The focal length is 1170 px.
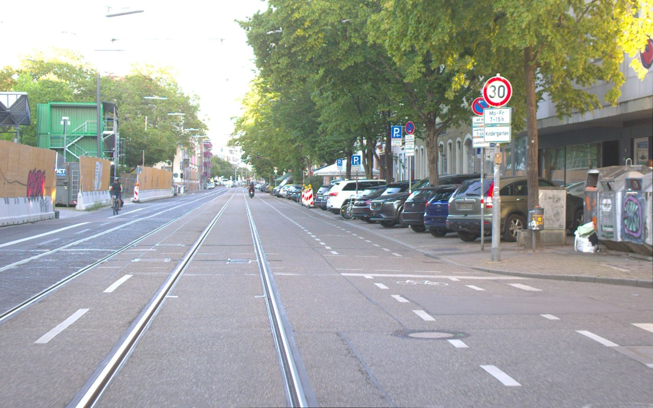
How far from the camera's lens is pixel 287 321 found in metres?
12.9

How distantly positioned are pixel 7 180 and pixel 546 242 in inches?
867

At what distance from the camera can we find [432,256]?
83.6 ft

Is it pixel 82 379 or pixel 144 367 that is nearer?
pixel 82 379

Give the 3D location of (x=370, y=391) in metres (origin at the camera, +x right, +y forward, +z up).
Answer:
(0.34, 8.58, -1.40)

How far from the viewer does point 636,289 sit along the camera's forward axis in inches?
686

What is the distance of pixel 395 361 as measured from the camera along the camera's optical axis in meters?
9.97

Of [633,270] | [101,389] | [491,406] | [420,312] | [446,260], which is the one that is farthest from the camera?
[446,260]

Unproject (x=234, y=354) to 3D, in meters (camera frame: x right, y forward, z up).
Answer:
(-0.79, 10.19, -1.34)

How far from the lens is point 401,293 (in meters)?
15.9

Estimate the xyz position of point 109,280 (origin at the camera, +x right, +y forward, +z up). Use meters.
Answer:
(-3.25, 17.64, -1.21)

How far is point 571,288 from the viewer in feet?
57.2

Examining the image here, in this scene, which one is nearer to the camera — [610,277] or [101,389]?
[101,389]

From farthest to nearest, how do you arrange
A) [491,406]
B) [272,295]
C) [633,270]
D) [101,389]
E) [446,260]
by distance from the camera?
[446,260], [633,270], [272,295], [101,389], [491,406]

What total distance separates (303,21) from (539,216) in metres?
13.3

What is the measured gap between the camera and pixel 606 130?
36.1 metres

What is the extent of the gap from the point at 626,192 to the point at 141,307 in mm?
12044

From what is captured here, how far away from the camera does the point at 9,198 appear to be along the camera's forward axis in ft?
133

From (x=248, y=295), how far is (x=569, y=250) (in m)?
11.2

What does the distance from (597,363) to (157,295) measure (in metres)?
7.18

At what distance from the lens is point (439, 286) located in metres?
17.5

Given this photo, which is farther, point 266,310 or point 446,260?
point 446,260

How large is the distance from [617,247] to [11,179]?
23.8 meters
